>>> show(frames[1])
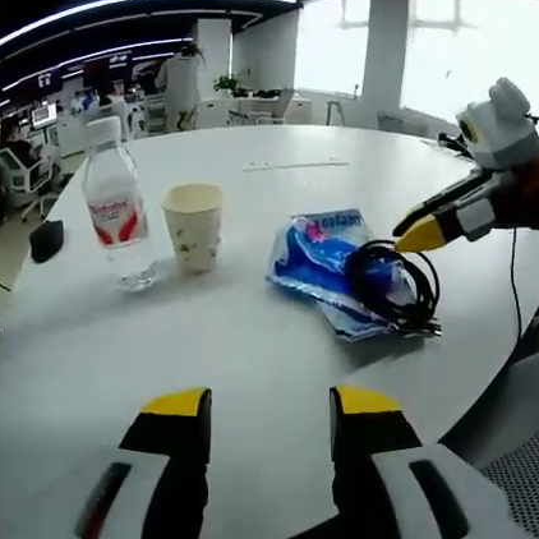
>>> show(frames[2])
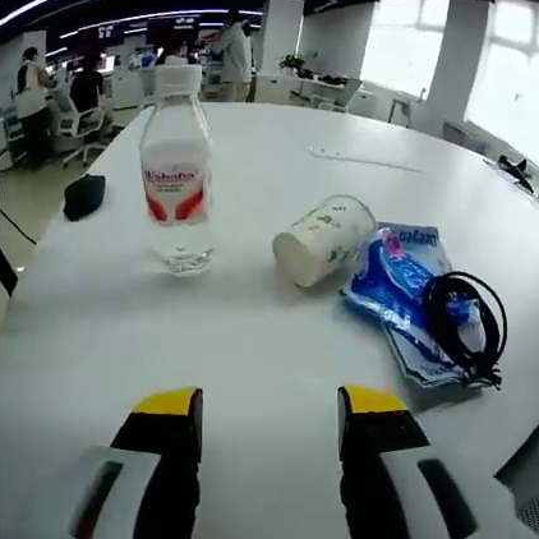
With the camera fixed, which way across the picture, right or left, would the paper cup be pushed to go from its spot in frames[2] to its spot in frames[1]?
Left.
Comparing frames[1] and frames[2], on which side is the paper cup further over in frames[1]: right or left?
Left.
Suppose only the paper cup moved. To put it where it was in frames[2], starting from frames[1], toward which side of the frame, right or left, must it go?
Right.
